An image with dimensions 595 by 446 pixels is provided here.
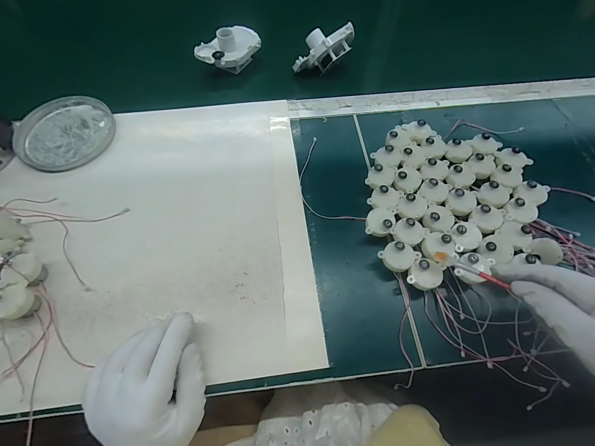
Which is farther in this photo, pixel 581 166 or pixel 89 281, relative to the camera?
pixel 581 166

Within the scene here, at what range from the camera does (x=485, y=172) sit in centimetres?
35.9

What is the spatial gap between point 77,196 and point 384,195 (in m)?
0.391

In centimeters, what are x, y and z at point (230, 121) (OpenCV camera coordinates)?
(-10.1, -15.3, 43.7)

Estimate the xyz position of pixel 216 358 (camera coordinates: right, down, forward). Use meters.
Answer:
(-0.079, 0.134, 0.284)

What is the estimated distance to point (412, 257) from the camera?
1.021 ft

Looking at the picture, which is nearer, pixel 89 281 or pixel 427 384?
pixel 89 281

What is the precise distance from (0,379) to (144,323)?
136 millimetres

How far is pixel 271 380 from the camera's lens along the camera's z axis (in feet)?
0.924

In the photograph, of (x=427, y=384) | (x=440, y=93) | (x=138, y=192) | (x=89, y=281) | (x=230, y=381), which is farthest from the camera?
(x=427, y=384)

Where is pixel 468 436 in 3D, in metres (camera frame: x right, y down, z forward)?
(0.392, 0.492, 0.664)

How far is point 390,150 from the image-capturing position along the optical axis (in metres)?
0.372

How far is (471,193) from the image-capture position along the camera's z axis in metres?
0.347

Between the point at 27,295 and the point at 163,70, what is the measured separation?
632 mm

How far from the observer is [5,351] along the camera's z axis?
11.14 inches

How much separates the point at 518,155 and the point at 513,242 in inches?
5.15

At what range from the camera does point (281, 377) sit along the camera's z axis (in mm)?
283

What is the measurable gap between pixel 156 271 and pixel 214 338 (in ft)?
0.356

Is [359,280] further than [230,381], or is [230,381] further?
[359,280]

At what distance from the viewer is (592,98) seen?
451 mm

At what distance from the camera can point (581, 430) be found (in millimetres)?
476

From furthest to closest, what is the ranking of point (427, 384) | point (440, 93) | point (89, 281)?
point (427, 384)
point (440, 93)
point (89, 281)
